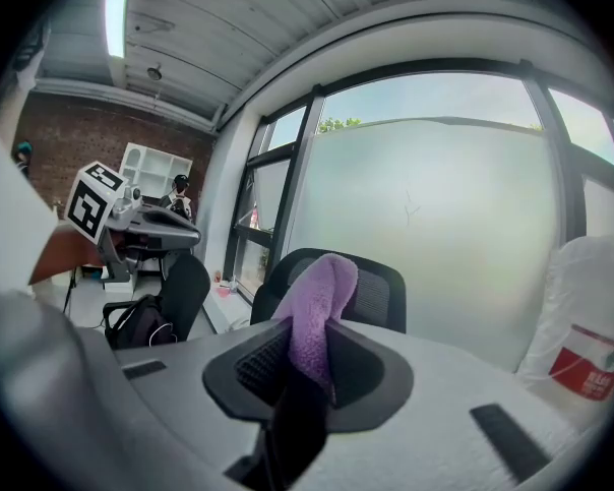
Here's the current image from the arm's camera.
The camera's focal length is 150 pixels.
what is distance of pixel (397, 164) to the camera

~72.4 centimeters

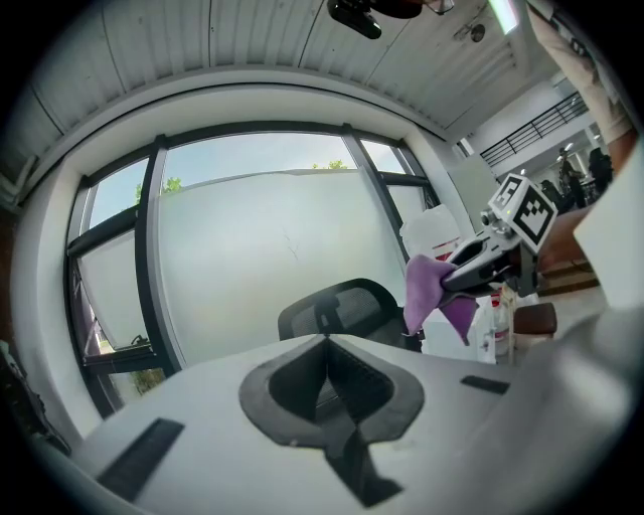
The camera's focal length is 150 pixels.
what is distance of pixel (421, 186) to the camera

~158.8 centimeters

